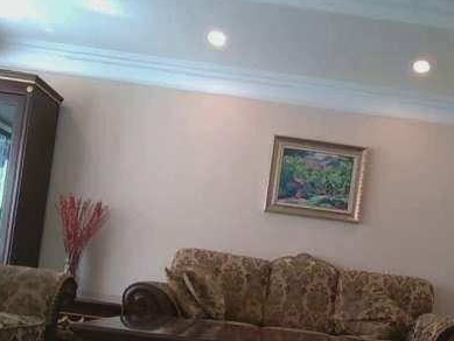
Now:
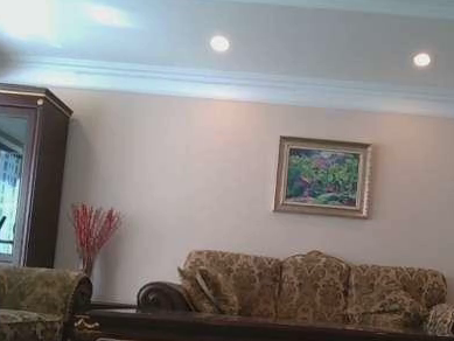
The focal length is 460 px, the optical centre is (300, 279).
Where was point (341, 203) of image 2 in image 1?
[333, 206]
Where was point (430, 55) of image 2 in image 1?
[430, 62]
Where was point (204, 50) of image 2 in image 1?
[201, 44]
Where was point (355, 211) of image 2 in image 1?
[347, 215]
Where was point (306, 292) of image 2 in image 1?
[293, 296]
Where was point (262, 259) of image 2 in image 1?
[250, 261]
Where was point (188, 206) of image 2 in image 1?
[178, 201]
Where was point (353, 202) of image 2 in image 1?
[345, 206]
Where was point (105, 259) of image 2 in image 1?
[92, 252]
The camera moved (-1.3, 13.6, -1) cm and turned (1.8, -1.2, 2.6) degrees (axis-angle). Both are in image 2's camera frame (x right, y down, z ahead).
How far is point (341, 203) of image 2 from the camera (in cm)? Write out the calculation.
Same point in image 1: (333, 206)
Lens distortion: small
Corrected for the turn = (333, 206) rotated by (-1.8, 1.2, -2.6) degrees = (340, 219)
Parallax in y = 219 - 203 = 16 px
Pixels from centre = 219 - 279 = -60 px
Depth = (focal length * move down - pixels from centre * move ahead) / parallax = (460 * 13.6 - (-60) * (-1)) / 16 = (6256 - 60) / 16 = 6196 / 16 = 387.2 cm
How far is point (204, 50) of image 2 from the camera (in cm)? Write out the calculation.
Same point in image 1: (201, 44)
Lens distortion: small
Corrected for the turn = (201, 44) rotated by (-1.8, 1.2, -2.6) degrees = (202, 67)
Parallax in y = 67 - 50 = 17 px
Pixels from centre = 67 - 279 = -212 px
Depth = (focal length * move down - pixels from centre * move ahead) / parallax = (460 * 13.6 - (-212) * (-1)) / 17 = (6256 - 212) / 17 = 6044 / 17 = 355.5 cm
